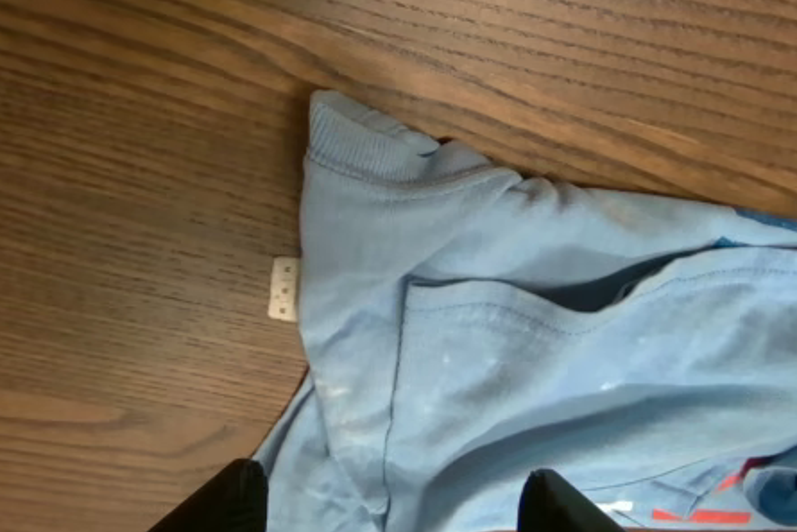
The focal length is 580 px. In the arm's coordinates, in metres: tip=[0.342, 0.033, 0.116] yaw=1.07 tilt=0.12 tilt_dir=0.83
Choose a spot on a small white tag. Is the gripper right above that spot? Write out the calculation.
Small white tag: pixel (285, 266)
Spot straight below the gripper: (353, 216)
Error right in the picture ~ -0.025 m
Error up in the picture ~ -0.019 m
Picture right, in the arm's axes = (cos(yaw), sin(yaw)) = (cos(1.07), sin(1.07)) = (0.480, 0.877)
Picture up, in the arm's axes = (-sin(yaw), cos(yaw)) = (-0.877, 0.480)
Move = error right * picture right + error up * picture up = -0.025 * (0.480, 0.877) + (-0.019) * (-0.877, 0.480) = (0.005, -0.031) m
Goal = tip + move = (0.342, 0.033) + (0.005, -0.031) = (0.347, 0.002) m
Length of the move = sqrt(0.005**2 + (-0.031)**2) = 0.031 m
Lined up (within 0.02 m)? 0.031 >= 0.02, so no
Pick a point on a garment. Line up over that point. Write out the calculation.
Garment: pixel (665, 346)
Spot straight below the gripper: (353, 216)
Error right in the picture ~ 0.120 m
Error up in the picture ~ -0.054 m
Picture right, in the arm's axes = (cos(yaw), sin(yaw)) = (cos(1.07), sin(1.07)) = (0.480, 0.877)
Picture up, in the arm's axes = (-sin(yaw), cos(yaw)) = (-0.877, 0.480)
Move = error right * picture right + error up * picture up = 0.120 * (0.480, 0.877) + (-0.054) * (-0.877, 0.480) = (0.105, 0.079) m
Goal = tip + move = (0.342, 0.033) + (0.105, 0.079) = (0.447, 0.112) m
Length of the move = sqrt(0.105**2 + 0.079**2) = 0.131 m
Lined up before moving (within 0.02 m)? 0.131 >= 0.02, so no
